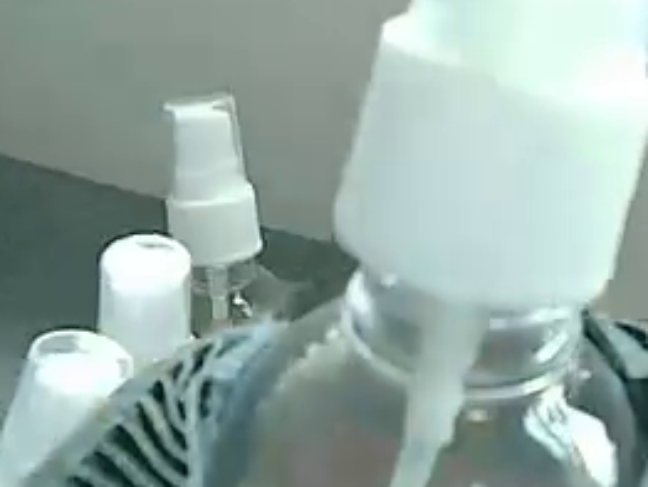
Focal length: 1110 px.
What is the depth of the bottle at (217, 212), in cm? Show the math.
Real span: about 2.1 cm
Edge pixels: (170, 225), (256, 203)
Apparent span = sqrt((256 - 170)^2 + (225 - 203)^2) = 89 px
Depth = focal length * real span / apparent span = 1110 * 2.1 / 89 = 26.2 cm
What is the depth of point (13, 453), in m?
0.186
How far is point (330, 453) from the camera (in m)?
0.097
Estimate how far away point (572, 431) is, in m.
0.099
